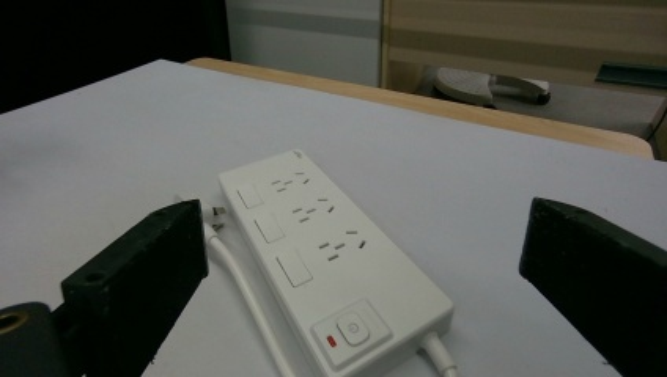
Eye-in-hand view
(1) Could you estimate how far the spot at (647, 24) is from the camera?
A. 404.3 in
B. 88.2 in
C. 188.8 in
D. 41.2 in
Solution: D
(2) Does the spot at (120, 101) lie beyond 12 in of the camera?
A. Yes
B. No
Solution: A
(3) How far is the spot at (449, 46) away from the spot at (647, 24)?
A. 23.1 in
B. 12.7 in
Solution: A
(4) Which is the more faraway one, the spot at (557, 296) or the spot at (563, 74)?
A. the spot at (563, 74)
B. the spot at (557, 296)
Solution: A
